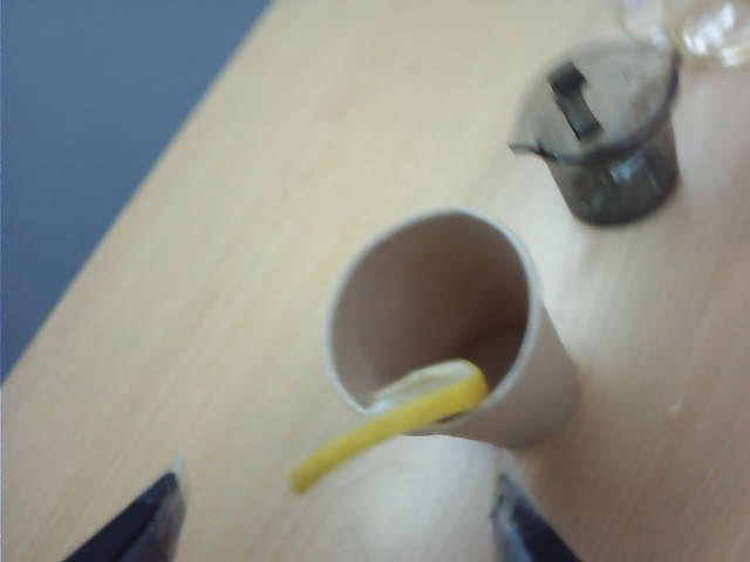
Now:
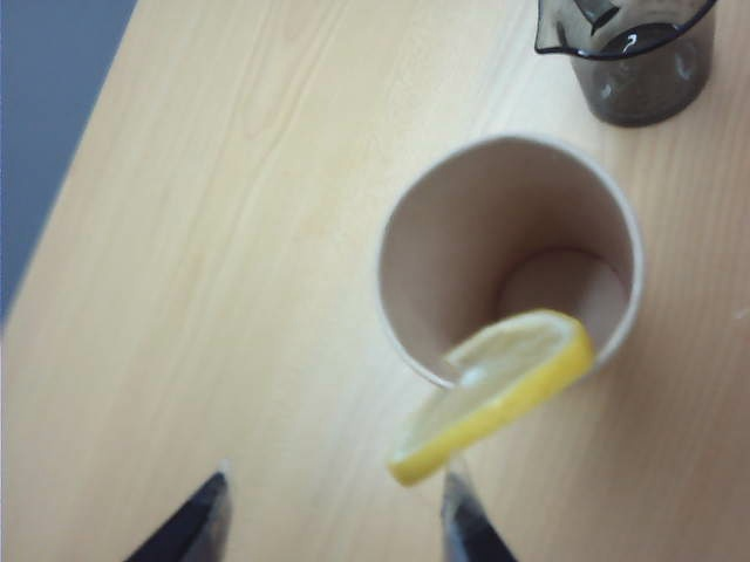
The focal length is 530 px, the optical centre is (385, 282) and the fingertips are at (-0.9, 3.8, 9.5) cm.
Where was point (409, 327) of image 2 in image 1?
[351, 363]
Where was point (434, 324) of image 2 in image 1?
[378, 368]
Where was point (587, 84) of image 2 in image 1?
[560, 184]
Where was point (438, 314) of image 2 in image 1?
[389, 362]
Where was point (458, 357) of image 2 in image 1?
[385, 394]
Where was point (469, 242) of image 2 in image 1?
[427, 304]
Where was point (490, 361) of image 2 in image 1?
[400, 396]
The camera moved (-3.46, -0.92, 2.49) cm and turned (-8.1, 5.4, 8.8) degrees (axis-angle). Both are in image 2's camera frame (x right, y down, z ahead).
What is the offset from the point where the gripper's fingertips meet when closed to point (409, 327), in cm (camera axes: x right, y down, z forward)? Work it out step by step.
Match in image 1: (351, 363)
Lens distortion: small
Corrected for the turn = (351, 363) rotated by (8.1, -5.4, -8.8) degrees = (308, 296)
Shift in x = 308 − 409 = -101 px
Pixels from centre = 308 − 385 = -77 px
Depth = (focal length × move right − pixels from centre × move ahead) ÷ shift = (530 × (-3.46) − (-77) × 2.49) ÷ (-101) = (-1833.8 − (-191.73)) ÷ (-101) = -1642.07 ÷ (-101) = 16.3 cm
Right of the camera = (x − centre x) × depth ÷ focal length = (409 − 385) × 16.3 ÷ 530 = 0.7 cm
Down from the camera = (y − centre y) × depth ÷ focal length = (327 − 282) × 16.3 ÷ 530 = 1.4 cm
From the fingertips = (right, down, depth) − fingertips = (0.7, 1.4, 16.3) − (-0.9, 3.8, 9.5) = (1.6, -2.4, 6.8) cm
Would the fingertips close on that exact spot? no
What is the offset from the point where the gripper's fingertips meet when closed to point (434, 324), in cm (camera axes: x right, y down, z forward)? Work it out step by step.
Match in image 1: (378, 368)
Lens distortion: small
Corrected for the turn = (378, 368) rotated by (8.1, -5.4, -8.8) degrees = (336, 297)
Shift in x = 336 − 434 = -98 px
Pixels from centre = 336 − 385 = -49 px
Depth = (focal length × move right − pixels from centre × move ahead) ÷ shift = (530 × (-3.46) − (-49) × 2.49) ÷ (-98) = (-1833.8 − (-122.01)) ÷ (-98) = -1711.79 ÷ (-98) = 17.5 cm
Right of the camera = (x − centre x) × depth ÷ focal length = (434 − 385) × 17.5 ÷ 530 = 1.6 cm
Down from the camera = (y − centre y) × depth ÷ focal length = (324 − 282) × 17.5 ÷ 530 = 1.4 cm
From the fingertips = (right, down, depth) − fingertips = (1.6, 1.4, 17.5) − (-0.9, 3.8, 9.5) = (2.5, -2.4, 8.0) cm
Would the fingertips close on that exact spot? no
